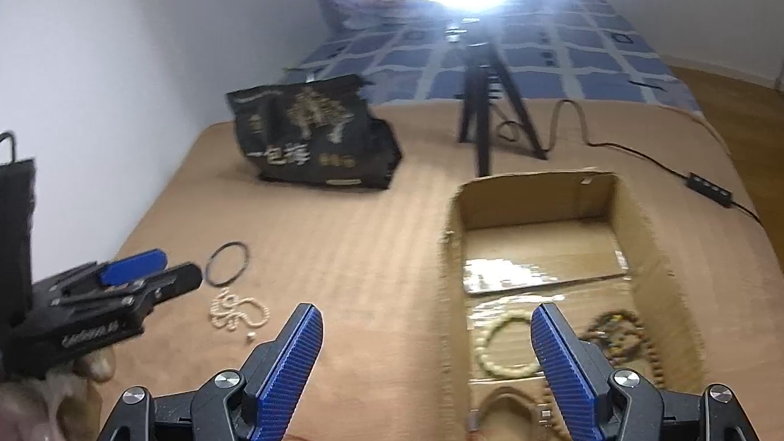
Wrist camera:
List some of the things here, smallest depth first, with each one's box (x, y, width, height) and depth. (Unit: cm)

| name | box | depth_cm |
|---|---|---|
| beaded bracelet | [581, 309, 84, 79] | 25.2 |
| beaded bracelet | [475, 311, 67, 69] | 25.5 |
| black tripod | [450, 20, 97, 157] | 34.0 |
| black plastic bag | [227, 75, 175, 114] | 41.8 |

